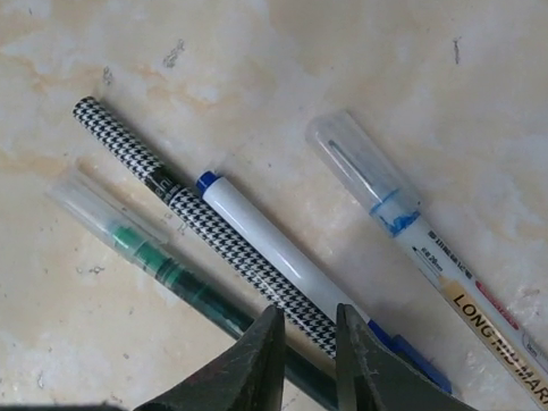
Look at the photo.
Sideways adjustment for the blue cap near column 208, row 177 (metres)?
Left: 0.034 m

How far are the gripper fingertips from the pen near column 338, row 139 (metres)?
0.055 m

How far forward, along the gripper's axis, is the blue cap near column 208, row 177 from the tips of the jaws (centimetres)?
4.1 cm

